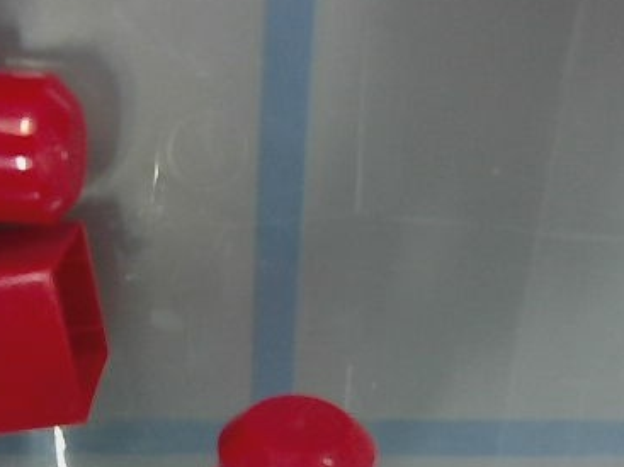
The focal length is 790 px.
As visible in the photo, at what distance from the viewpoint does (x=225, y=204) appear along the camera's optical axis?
0.168 metres

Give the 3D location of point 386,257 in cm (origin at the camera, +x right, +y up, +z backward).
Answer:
(1.6, -0.5, -17.7)

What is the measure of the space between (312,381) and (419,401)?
0.026 m

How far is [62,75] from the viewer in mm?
156

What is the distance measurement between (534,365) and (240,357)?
0.069m

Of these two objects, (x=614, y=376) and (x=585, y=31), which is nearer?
(x=585, y=31)

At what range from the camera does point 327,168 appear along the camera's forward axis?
169 mm

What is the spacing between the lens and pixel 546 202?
178 millimetres

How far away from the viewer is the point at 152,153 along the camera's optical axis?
163 mm

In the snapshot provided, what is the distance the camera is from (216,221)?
16.9 centimetres

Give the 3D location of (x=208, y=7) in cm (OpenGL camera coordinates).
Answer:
(-2.0, 4.4, -15.6)

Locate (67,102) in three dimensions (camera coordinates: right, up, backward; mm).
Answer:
(-43, 23, -137)

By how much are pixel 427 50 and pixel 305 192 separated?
0.123ft

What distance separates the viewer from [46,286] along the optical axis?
0.130 m

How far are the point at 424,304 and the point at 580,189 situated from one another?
4.1 cm

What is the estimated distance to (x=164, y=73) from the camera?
158mm

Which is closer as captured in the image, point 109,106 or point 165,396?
point 109,106

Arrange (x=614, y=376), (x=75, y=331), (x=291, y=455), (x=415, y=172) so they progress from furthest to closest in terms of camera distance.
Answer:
1. (x=614, y=376)
2. (x=415, y=172)
3. (x=75, y=331)
4. (x=291, y=455)

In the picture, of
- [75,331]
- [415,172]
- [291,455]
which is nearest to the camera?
[291,455]

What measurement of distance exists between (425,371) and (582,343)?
3.7cm

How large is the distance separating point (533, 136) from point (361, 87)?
3.8cm

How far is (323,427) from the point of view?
0.130 metres

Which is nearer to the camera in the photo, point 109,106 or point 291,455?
point 291,455
